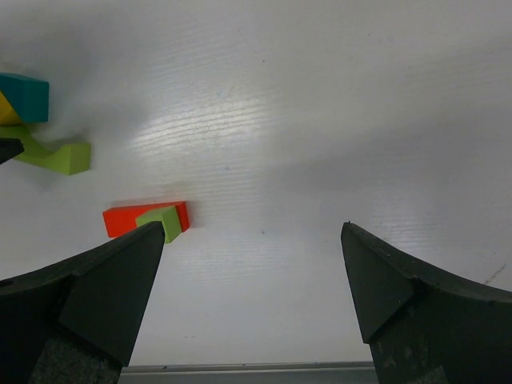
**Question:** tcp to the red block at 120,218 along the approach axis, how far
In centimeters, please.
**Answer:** Around 7.7 cm forward.

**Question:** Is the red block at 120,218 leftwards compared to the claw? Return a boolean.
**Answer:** True

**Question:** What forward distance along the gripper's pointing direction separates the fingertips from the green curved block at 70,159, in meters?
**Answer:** 0.104 m along the approach axis.

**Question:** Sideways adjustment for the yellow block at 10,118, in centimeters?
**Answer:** 20.8 cm to the left, roughly.

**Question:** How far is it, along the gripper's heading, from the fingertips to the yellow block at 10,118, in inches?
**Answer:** 5.2 in more.

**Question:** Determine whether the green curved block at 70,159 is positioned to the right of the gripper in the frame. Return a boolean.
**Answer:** False

